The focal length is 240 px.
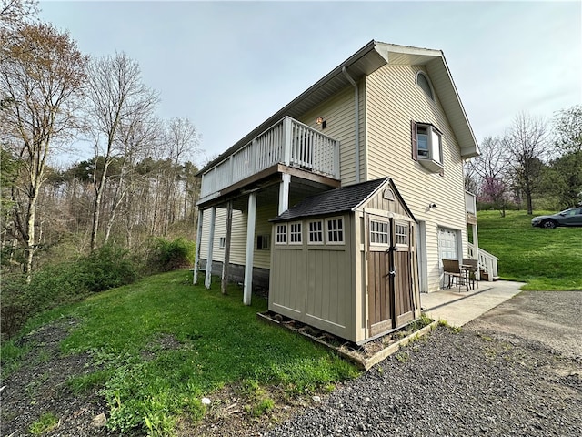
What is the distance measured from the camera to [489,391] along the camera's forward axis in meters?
2.78

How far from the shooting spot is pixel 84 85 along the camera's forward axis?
35.0 feet

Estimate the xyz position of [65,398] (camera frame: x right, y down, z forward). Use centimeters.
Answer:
(-268, 213, 285)

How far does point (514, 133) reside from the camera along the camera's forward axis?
21.5m

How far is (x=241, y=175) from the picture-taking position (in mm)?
7293

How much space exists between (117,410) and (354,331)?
288cm

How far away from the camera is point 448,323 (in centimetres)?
499

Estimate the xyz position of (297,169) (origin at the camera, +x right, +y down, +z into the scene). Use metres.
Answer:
(0.16, -1.18, 5.82)

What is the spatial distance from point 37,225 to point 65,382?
1216cm

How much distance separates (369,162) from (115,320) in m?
7.15

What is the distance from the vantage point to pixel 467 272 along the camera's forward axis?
995 cm

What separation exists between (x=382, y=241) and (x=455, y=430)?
2.51m

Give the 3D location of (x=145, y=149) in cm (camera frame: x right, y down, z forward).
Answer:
(-972, -457, 1603)

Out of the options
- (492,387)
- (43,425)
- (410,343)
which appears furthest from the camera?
(410,343)

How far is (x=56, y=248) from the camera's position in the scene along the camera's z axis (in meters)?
9.86

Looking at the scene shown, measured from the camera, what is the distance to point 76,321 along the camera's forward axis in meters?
5.76

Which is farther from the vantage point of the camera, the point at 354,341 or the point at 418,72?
the point at 418,72

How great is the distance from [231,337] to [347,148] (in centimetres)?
543

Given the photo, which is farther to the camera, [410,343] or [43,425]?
[410,343]

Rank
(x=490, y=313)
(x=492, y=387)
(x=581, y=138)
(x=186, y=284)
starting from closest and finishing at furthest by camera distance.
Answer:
(x=492, y=387) → (x=490, y=313) → (x=186, y=284) → (x=581, y=138)

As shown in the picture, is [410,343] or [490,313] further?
[490,313]

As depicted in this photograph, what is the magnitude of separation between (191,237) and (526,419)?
20.7 m

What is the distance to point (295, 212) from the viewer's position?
5.11m
